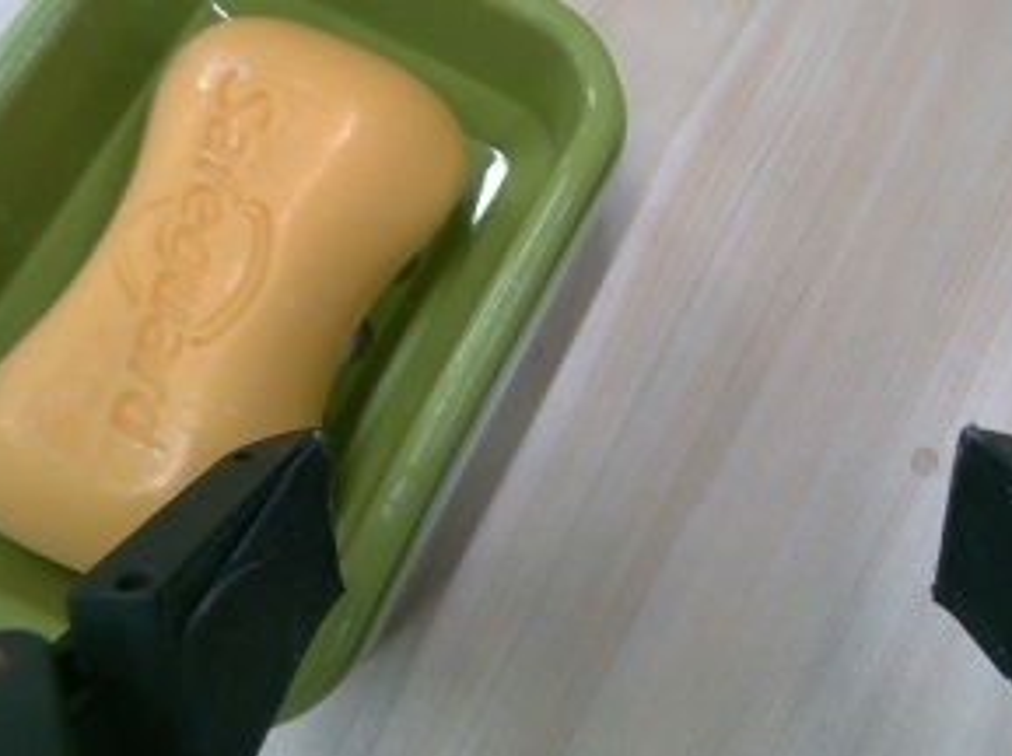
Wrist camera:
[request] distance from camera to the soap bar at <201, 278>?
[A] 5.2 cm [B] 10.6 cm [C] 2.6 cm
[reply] B
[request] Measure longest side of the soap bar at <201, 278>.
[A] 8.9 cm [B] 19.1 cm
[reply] A
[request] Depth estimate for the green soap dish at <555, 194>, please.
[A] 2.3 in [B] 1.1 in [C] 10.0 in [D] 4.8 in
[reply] D
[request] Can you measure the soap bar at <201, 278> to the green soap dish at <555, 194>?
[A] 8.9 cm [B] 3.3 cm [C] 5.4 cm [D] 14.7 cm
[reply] C
